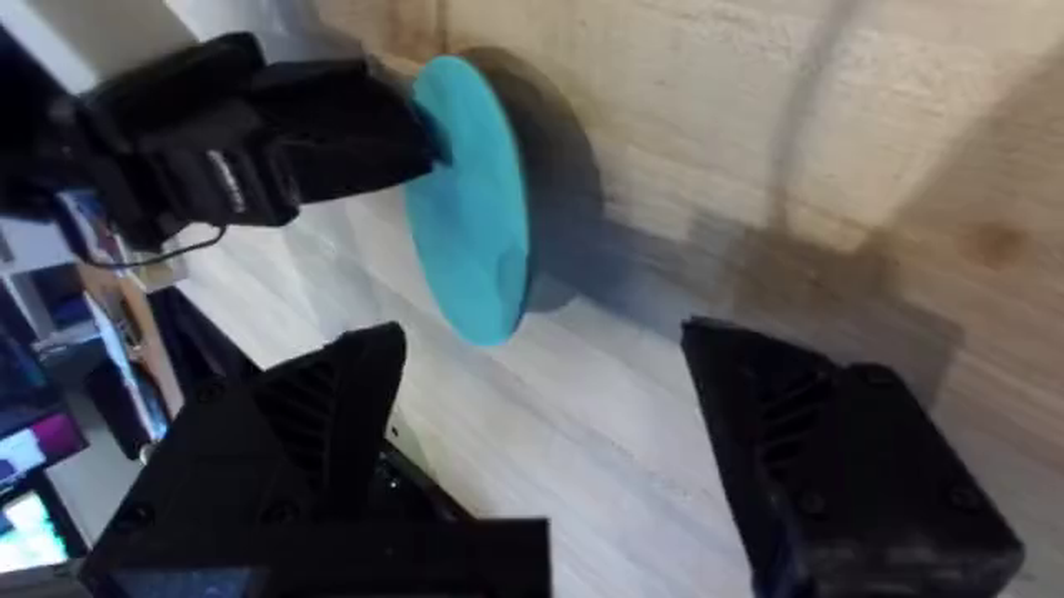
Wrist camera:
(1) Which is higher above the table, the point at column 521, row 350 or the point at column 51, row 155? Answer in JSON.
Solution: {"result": "point at column 51, row 155"}
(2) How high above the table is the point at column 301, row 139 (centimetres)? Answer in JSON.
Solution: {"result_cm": 6.2}
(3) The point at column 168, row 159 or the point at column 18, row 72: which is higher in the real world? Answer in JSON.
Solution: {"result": "point at column 18, row 72"}
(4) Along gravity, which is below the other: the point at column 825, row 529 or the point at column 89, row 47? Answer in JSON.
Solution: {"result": "point at column 825, row 529"}
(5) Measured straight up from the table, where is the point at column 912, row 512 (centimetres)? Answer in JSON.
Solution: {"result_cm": 6.2}
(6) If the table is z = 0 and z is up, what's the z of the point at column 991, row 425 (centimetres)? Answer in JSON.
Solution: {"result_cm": 0.0}
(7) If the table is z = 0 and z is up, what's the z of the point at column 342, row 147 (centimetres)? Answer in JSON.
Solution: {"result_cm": 5.2}
